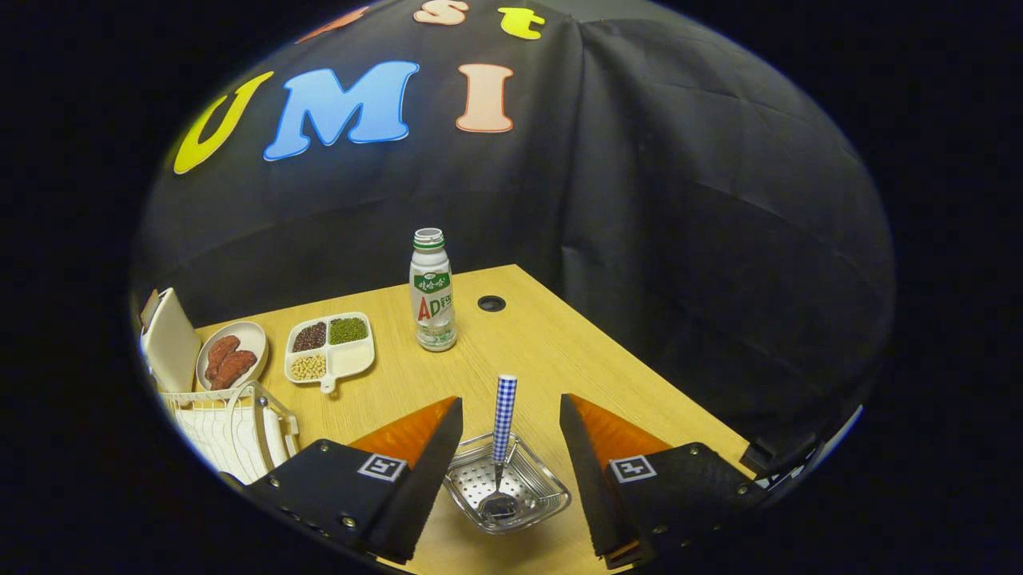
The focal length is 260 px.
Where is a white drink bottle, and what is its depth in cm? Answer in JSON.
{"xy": [431, 291], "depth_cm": 31.0}
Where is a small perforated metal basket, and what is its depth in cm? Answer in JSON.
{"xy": [543, 487], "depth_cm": 18.5}
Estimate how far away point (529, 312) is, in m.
0.489
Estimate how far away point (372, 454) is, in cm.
6.7
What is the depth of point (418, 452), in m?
0.080
